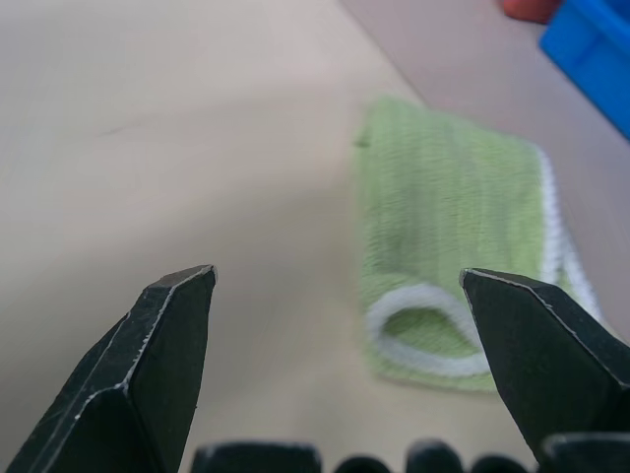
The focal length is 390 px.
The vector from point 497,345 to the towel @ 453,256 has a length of 11 centimetres.
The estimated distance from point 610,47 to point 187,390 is 42 centimetres.
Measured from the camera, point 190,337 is 8 centimetres away.
